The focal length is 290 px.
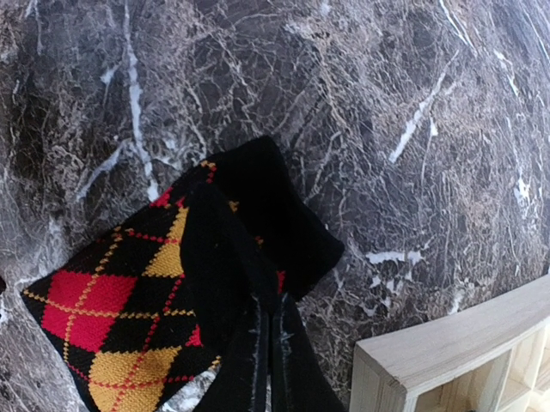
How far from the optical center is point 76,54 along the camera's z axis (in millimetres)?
122

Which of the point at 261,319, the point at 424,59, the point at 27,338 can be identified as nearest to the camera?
the point at 261,319

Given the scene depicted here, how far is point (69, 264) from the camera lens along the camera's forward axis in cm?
11.0

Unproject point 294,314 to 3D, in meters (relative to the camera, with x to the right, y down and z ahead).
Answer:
(0.007, 0.026, 0.067)

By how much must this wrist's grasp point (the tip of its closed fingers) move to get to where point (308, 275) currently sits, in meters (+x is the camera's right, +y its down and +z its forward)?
(0.019, 0.002, 0.053)

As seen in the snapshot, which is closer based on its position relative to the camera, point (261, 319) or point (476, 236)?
point (261, 319)

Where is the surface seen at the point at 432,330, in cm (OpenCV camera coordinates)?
(9.9, 7.3, 14.6)

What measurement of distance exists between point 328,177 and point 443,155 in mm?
82

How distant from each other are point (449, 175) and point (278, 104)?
0.116 metres

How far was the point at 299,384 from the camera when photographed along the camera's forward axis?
0.045 m

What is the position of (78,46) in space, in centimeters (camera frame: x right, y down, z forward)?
(-10.3, -8.8, 12.2)

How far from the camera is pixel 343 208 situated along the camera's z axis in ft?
0.484

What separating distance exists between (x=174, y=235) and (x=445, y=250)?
157 mm

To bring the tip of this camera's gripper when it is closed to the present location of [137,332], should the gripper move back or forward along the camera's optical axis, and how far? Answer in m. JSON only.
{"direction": "forward", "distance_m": 0.028}

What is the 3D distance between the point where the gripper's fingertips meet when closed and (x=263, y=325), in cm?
1.6

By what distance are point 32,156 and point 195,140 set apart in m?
0.091

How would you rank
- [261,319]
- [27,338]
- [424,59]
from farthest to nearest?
[424,59], [27,338], [261,319]

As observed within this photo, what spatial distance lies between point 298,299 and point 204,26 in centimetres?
14.9

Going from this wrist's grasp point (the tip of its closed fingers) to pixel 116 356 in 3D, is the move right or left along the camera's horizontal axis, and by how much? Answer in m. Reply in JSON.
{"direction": "left", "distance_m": 0.064}

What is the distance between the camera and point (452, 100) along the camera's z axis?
162mm

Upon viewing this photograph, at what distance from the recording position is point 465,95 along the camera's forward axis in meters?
0.165

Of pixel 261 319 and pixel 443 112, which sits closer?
pixel 261 319

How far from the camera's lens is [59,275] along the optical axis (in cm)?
10.6

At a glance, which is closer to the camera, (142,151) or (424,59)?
(142,151)

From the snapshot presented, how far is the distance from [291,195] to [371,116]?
6.7cm

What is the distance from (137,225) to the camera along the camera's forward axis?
121 millimetres

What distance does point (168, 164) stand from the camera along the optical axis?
13.3cm
